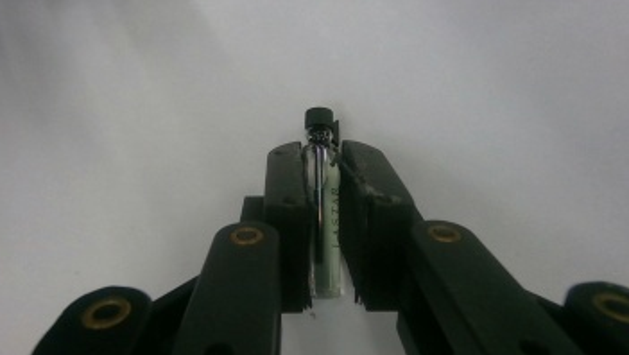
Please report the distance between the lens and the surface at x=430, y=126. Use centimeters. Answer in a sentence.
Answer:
The distance from the camera to the surface at x=430, y=126 is 11.0 cm.
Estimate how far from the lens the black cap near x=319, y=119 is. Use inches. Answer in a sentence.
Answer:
The range from the camera to the black cap near x=319, y=119 is 4.0 in.
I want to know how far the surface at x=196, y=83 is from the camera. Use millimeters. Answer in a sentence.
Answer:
In camera coordinates, the surface at x=196, y=83 has a depth of 132 mm.
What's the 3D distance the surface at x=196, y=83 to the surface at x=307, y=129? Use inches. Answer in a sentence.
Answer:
A string stretched from the surface at x=196, y=83 to the surface at x=307, y=129 would measure 2.1 in.
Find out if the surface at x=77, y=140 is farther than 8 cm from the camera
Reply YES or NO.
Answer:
YES
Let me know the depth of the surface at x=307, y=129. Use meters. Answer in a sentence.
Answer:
In this image, the depth of the surface at x=307, y=129 is roughly 0.102 m.
